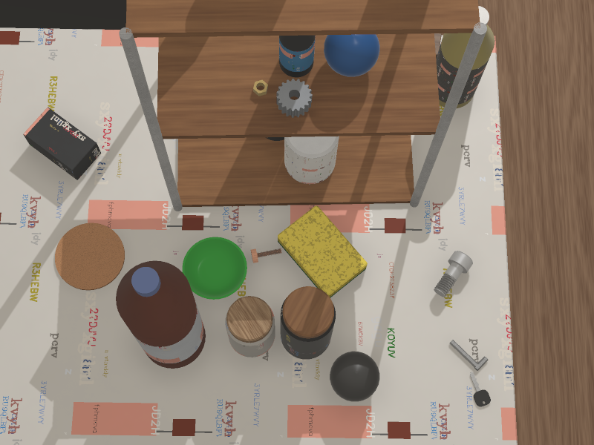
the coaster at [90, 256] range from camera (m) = 1.4
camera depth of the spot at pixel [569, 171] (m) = 2.3
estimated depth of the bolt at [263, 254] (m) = 1.4
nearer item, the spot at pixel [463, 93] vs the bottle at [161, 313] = bottle at [161, 313]
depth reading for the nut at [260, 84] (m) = 1.2
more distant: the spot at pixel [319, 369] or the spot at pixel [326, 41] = spot at pixel [319, 369]
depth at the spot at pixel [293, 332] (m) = 1.3
